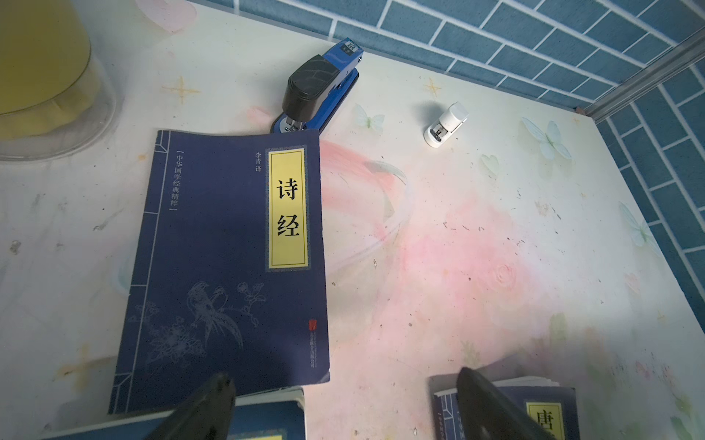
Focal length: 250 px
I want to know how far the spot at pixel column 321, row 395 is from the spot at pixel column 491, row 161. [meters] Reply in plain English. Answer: I get 0.349 meters.
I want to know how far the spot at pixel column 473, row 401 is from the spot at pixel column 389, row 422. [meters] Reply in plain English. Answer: I get 0.146 meters.
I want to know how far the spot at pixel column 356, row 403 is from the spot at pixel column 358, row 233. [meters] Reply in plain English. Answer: I get 0.132 meters.
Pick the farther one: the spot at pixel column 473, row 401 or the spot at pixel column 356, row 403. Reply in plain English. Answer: That's the spot at pixel column 356, row 403.
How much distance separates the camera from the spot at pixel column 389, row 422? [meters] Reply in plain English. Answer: The depth is 0.195 meters.
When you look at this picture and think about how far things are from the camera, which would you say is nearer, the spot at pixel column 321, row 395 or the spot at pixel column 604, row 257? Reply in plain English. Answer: Pretty sure it's the spot at pixel column 321, row 395.
